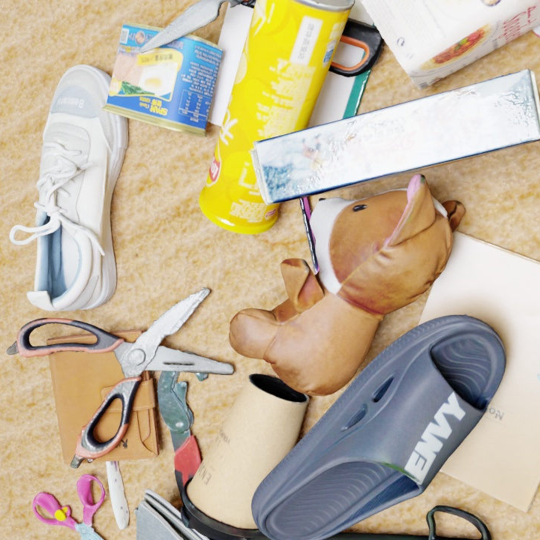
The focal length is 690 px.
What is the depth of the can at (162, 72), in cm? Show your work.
Edge pixels: (114, 66), (215, 89)
Actual size across the view ≈ 9.5 cm
Apparent size = sqrt((215 - 114)^2 + (89 - 66)^2) = 104 px
Depth = focal length * actual size / apparent size = 690 * 9.5 / 104 = 63.0 cm
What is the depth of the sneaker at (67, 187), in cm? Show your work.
Edge pixels: (78, 65), (58, 311)
Actual size across the view ≈ 23.8 cm
Apparent size = sqrt((78 - 58)^2 + (311 - 65)^2) = 247 px
Depth = focal length * actual size / apparent size = 690 * 23.8 / 247 = 66.5 cm
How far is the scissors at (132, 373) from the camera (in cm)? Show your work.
Edge pixels: (69, 462), (234, 370)
Actual size across the view ≈ 18.3 cm
Apparent size = sqrt((234 - 69)^2 + (462 - 370)^2) = 189 px
Depth = focal length * actual size / apparent size = 690 * 18.3 / 189 = 66.8 cm
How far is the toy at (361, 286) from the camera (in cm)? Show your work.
Edge pixels: (425, 178), (276, 375)
Actual size across the view ≈ 19.9 cm
Apparent size = sqrt((425 - 276)^2 + (375 - 178)^2) = 247 px
Depth = focal length * actual size / apparent size = 690 * 19.9 / 247 = 55.6 cm
